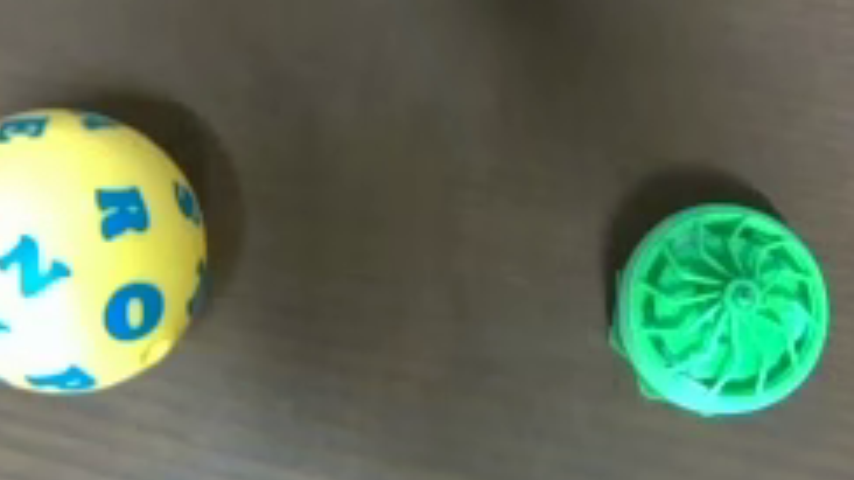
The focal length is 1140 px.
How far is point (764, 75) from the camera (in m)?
0.312
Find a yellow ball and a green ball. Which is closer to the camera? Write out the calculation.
Yellow ball: pixel (57, 247), depth ~ 23.6 cm
Green ball: pixel (722, 310), depth ~ 27.2 cm
Depths: 23.6 < 27.2
Closer: yellow ball
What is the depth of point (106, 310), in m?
0.243
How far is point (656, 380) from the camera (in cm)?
28.0
